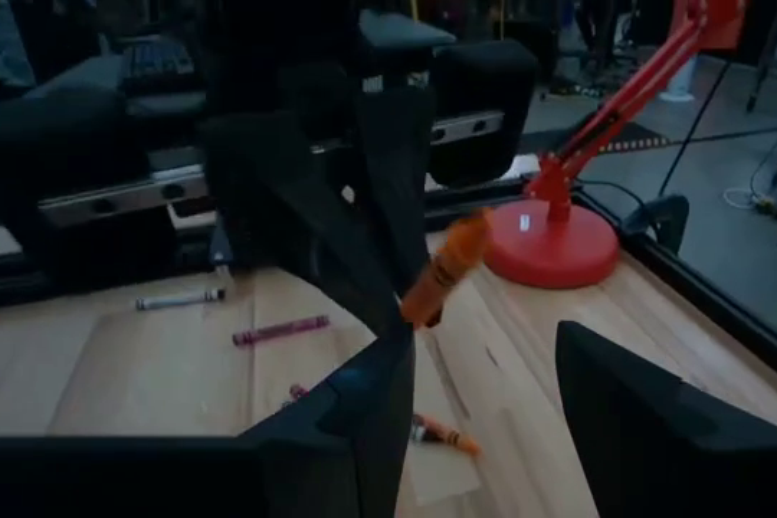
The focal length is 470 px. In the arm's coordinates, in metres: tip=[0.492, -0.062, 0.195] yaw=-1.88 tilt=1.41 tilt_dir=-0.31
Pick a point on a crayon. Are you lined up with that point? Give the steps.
Crayon: at (443, 271)
Where the gripper would land if lowered straight down: (486, 340)
Offset right in the image ≈ -0.010 m
Offset up in the image ≈ 0.001 m
Image right, in the arm's axes = (cos(yaw), sin(yaw)) = (cos(-1.88), sin(-1.88)) = (-0.304, -0.953)
Image up, in the arm's axes = (-sin(yaw), cos(yaw)) = (0.953, -0.304)
Move = offset right * image right + offset up * image up = -0.010 * (-0.304, -0.953) + 0.001 * (0.953, -0.304) = (0.004, 0.009) m
Goal = tip + move = (0.492, -0.062) + (0.004, 0.009) = (0.496, -0.053) m
Distance to move = sqrt(0.004^2 + 0.009^2) = 0.010 m
Lined up (within 0.02 m)? 0.010 < 0.02, so yes
